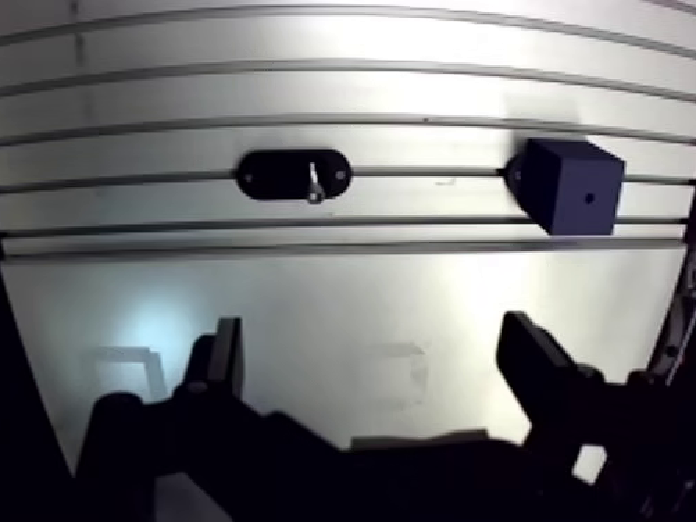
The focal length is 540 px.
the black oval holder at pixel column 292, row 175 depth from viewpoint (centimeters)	47
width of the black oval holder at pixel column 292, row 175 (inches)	2
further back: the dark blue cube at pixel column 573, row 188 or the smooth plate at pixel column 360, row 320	smooth plate
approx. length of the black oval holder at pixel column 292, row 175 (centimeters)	11
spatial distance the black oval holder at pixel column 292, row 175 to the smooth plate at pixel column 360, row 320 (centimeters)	17
